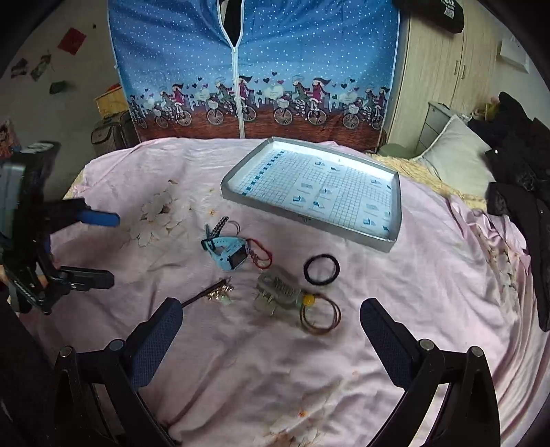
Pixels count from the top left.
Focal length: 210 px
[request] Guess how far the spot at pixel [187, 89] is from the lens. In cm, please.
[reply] The camera is 84.2 cm from the spot at pixel [187, 89].
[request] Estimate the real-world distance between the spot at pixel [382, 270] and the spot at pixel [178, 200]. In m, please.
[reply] Best guess: 0.426 m.
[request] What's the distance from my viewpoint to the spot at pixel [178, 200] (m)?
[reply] It's 0.426 m away.
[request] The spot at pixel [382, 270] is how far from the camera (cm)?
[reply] Around 31.3 cm.
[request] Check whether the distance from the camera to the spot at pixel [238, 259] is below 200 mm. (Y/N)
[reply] N
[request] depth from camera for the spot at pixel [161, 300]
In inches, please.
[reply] About 11.2 in from the camera.
